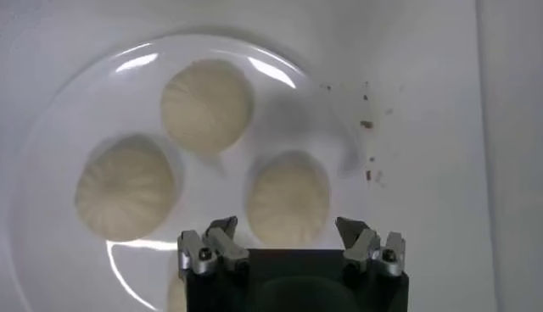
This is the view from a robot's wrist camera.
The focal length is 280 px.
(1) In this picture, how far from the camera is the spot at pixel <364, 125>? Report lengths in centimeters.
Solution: 29.4 centimeters
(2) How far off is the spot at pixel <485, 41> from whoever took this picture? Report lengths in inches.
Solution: 12.5 inches
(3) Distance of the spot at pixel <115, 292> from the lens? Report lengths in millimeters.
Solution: 252 millimeters
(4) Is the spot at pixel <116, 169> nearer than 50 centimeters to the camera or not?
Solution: yes
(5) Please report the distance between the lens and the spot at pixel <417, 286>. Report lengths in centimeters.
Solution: 29.5 centimeters
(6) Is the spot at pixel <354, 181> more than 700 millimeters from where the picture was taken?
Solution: no
